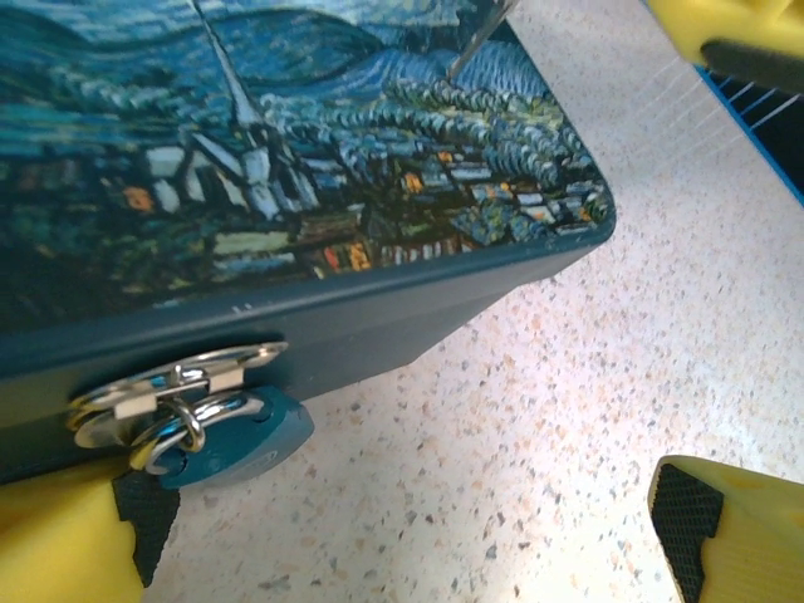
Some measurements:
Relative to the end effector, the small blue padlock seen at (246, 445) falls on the left.
